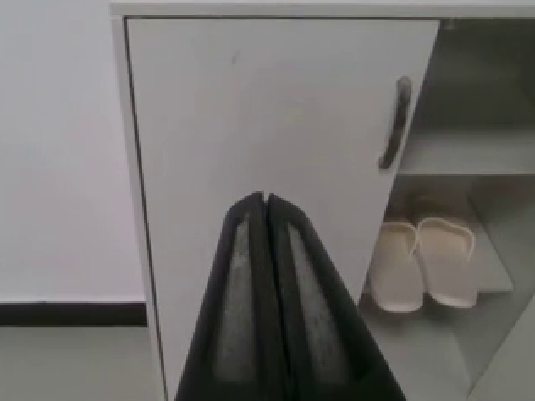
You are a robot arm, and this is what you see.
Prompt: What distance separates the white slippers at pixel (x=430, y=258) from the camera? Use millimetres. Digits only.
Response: 736

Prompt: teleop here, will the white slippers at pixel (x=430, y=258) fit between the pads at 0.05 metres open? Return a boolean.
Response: false

